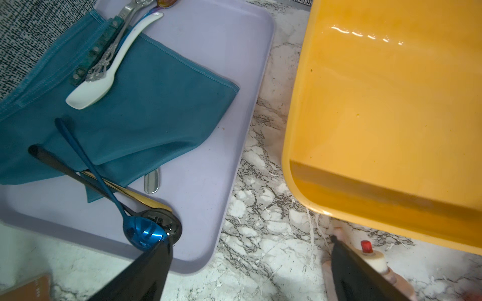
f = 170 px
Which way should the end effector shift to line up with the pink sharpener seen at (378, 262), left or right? Right.
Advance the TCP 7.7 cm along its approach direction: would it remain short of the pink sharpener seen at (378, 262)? No.
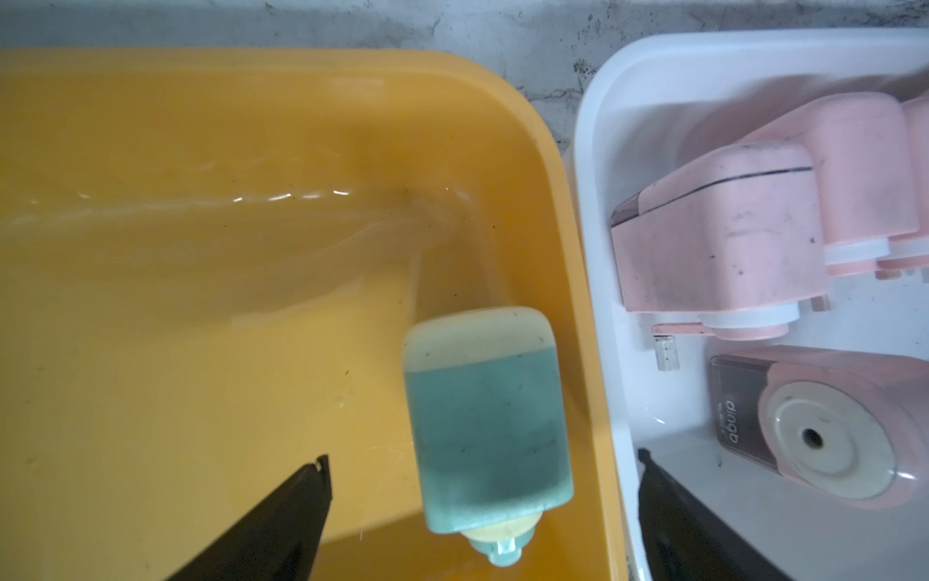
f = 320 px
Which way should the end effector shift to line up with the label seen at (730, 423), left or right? Right.
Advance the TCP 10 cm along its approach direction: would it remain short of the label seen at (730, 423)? No.
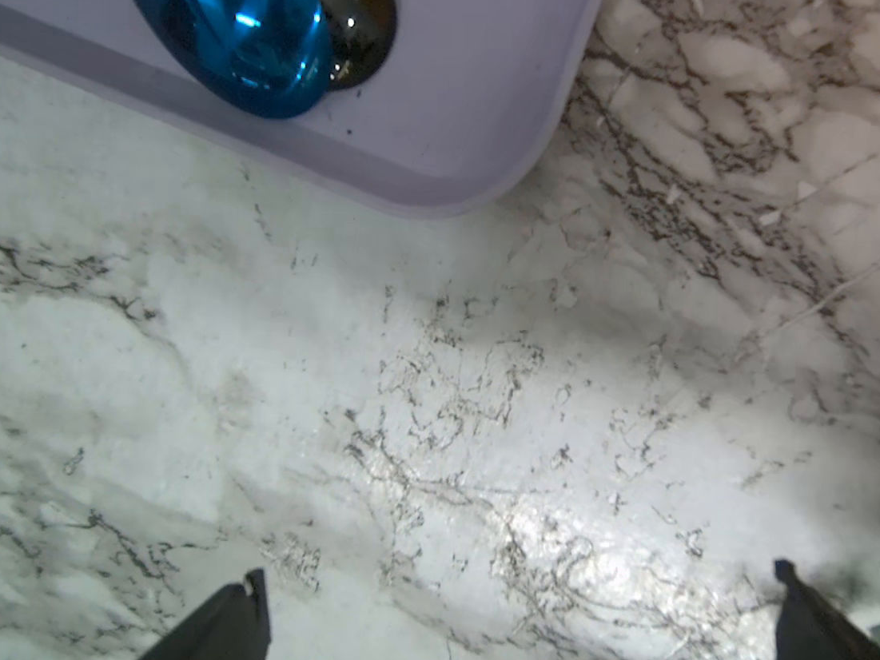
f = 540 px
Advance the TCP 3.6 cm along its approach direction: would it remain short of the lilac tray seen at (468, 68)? Yes.
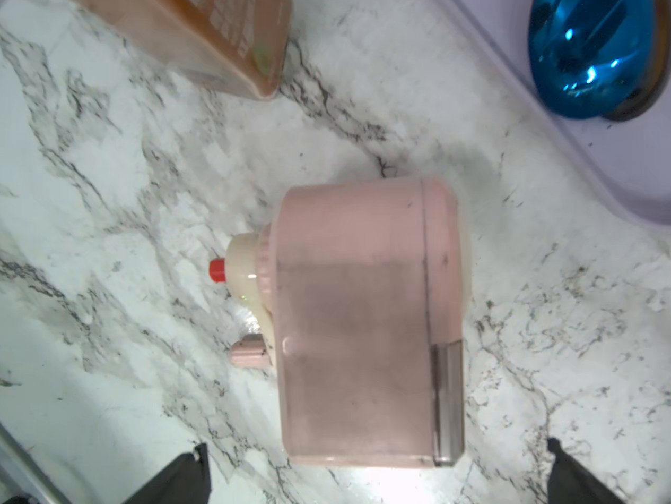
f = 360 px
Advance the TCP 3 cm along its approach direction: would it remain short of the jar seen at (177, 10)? Yes.
